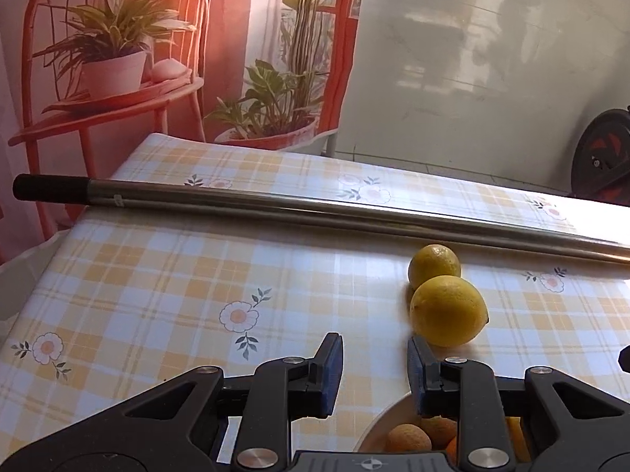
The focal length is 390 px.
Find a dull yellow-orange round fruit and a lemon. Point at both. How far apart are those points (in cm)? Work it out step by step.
Dull yellow-orange round fruit: at (404, 438), depth ≈ 21.8 cm
Lemon: at (448, 313), depth ≈ 28.2 cm
Offset across the image ≈ 7.7 cm
Depth offset = 28.2 − 21.8 = 6.4 cm
Straight-line distance = √(offset across the image² + depth offset²) = √(7.7² + 6.4²) = 10.0 cm
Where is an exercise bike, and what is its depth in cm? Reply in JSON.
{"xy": [626, 161], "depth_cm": 110.6}
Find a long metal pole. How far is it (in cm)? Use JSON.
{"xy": [305, 211], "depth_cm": 38.0}
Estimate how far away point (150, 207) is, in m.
0.357
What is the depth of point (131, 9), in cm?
54.1
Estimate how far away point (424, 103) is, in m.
1.402
